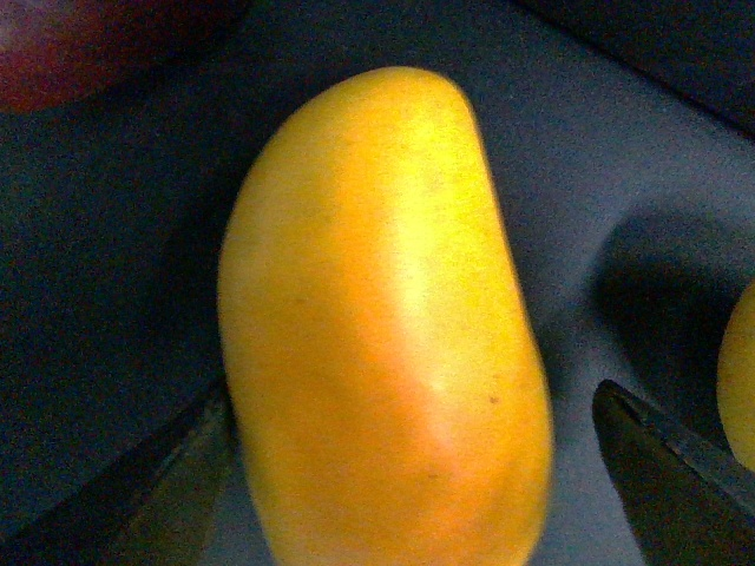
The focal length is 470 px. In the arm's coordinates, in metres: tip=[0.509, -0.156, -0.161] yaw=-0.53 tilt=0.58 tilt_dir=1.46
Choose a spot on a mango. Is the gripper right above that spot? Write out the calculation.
Mango: pixel (378, 307)
Spot straight below the gripper: (414, 394)
Offset right in the image ≈ -0.001 m
Offset up in the image ≈ 0.019 m
Image right, in the arm's axes = (cos(yaw), sin(yaw)) = (cos(-0.53), sin(-0.53)) = (0.863, -0.506)
Image up, in the arm's axes = (-sin(yaw), cos(yaw)) = (0.506, 0.863)
Move = offset right × image right + offset up × image up = -0.001 × (0.863, -0.506) + 0.019 × (0.506, 0.863) = (0.009, 0.017) m
Target = tip + move = (0.509, -0.156) + (0.009, 0.017) = (0.518, -0.139) m
Distance to move = √(0.009² + 0.017²) = 0.019 m
Lined up (within 0.02 m)? 0.019 < 0.02, so yes
